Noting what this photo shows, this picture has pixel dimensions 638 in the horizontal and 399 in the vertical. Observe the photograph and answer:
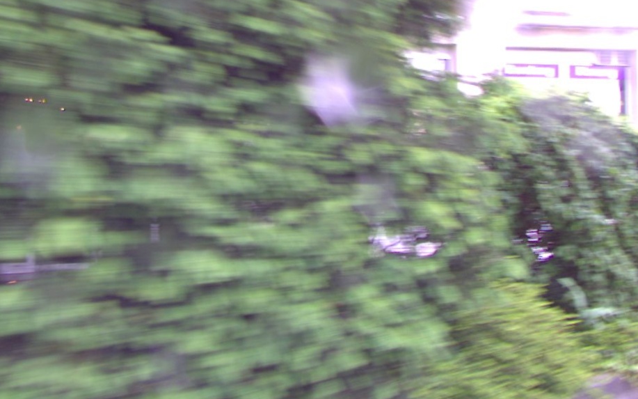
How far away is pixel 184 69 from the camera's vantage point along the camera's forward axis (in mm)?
2429

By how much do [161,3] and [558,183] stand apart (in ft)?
11.7

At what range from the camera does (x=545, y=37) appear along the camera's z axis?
10752mm

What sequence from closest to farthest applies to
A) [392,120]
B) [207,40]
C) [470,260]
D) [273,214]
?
[207,40]
[273,214]
[392,120]
[470,260]

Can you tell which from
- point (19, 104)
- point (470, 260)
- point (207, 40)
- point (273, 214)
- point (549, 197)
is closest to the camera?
point (19, 104)

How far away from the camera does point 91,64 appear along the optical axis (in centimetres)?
226

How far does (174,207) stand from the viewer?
220cm

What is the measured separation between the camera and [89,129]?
2.14m

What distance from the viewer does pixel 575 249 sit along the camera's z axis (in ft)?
16.7

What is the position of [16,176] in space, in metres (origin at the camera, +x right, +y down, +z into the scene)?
(-0.95, -0.07, 2.06)

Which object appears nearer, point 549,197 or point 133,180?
point 133,180

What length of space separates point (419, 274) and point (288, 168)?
5143 millimetres

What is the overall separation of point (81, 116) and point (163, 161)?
379 millimetres

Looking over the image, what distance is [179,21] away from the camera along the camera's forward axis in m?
2.40

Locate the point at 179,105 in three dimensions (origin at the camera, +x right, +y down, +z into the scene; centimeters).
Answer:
(-51, -33, 247)

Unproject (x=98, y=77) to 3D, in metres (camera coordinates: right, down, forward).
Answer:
(-0.73, -0.39, 2.21)

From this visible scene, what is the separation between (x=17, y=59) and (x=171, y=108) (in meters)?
0.59

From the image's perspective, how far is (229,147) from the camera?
2509 mm

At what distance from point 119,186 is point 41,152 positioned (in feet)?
0.85

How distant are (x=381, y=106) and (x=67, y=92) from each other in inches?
53.0

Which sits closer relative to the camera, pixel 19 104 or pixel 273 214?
pixel 19 104

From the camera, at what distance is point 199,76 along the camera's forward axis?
2.48m

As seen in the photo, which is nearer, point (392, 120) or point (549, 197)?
point (392, 120)
